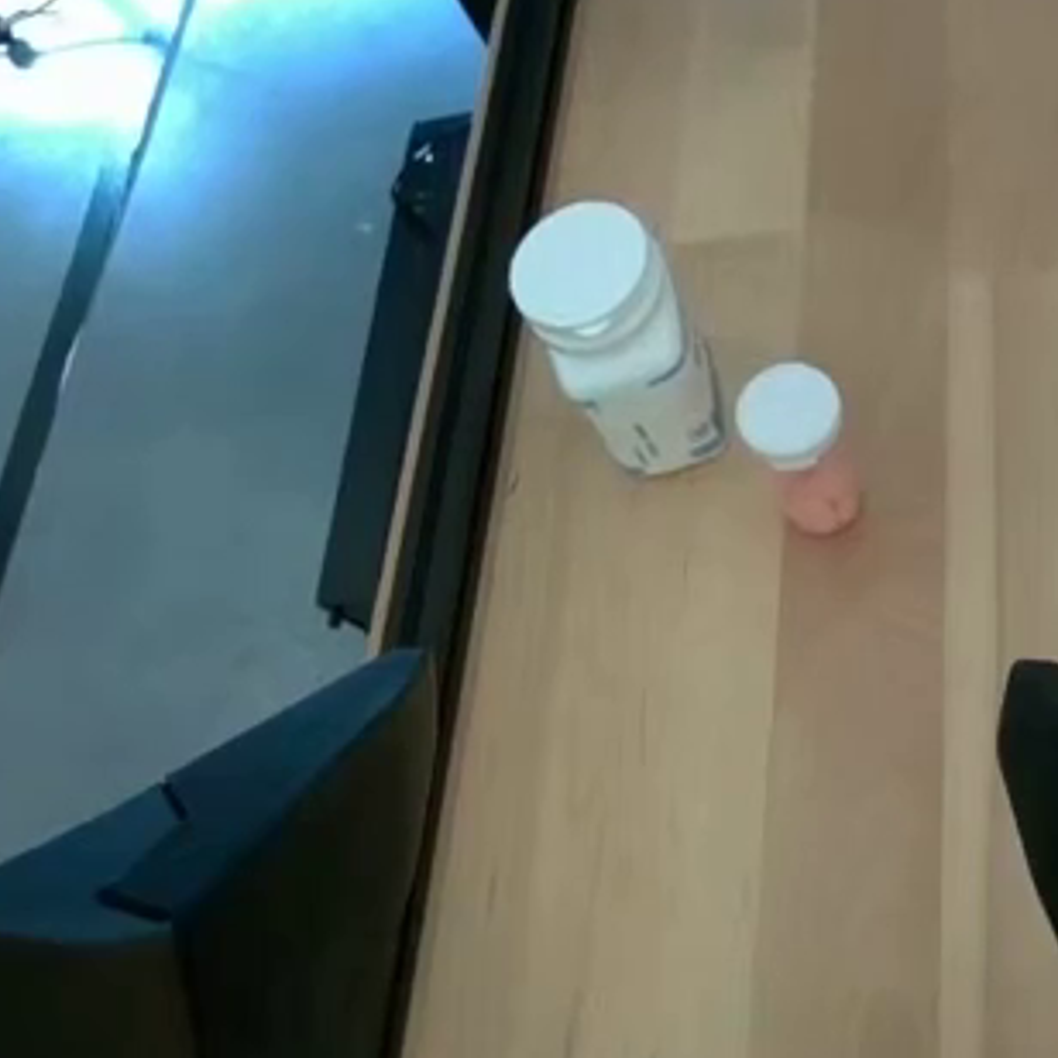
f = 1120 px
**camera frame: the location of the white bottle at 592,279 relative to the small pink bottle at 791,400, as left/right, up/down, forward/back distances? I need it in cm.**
left: 5.1 cm, up: 3.2 cm, forward: 0.7 cm

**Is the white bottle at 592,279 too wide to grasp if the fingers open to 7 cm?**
nope

